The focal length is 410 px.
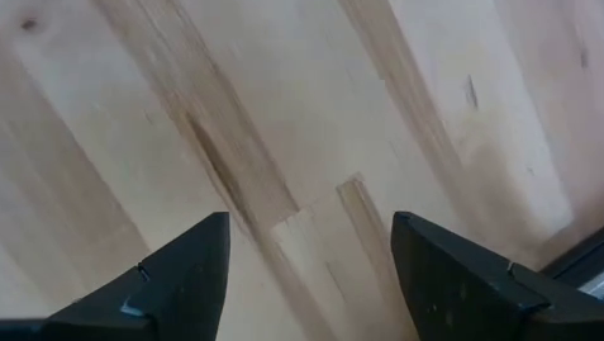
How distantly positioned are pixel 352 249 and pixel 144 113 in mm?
103

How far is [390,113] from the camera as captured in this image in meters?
0.18

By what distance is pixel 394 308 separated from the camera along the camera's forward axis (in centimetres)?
19.4

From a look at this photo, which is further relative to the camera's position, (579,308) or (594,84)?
(594,84)

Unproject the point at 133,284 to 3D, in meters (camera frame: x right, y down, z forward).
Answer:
(-0.027, 0.018, 0.065)

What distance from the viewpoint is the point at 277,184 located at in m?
0.17

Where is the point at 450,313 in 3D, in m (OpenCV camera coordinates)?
(0.030, 0.029, 0.085)

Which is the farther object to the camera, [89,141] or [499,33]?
[499,33]

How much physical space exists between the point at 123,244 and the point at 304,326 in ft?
0.28

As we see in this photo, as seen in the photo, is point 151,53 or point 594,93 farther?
point 594,93

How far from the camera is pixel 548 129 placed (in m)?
0.20

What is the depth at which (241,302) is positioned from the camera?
0.17 meters

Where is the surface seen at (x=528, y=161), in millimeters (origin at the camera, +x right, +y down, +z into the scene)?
(107, -4, 199)

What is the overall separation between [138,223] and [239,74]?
0.07 metres

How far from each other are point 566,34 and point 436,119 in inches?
2.94

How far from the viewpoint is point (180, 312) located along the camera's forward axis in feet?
0.21

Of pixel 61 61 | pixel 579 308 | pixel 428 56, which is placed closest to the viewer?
pixel 579 308

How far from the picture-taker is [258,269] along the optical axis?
0.17m

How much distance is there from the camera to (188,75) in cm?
15.2

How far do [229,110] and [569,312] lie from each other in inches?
4.93

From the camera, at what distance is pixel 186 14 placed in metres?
0.15

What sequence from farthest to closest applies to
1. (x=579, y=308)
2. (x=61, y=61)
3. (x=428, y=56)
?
(x=428, y=56) → (x=61, y=61) → (x=579, y=308)

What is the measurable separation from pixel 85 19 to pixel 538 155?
0.20 meters
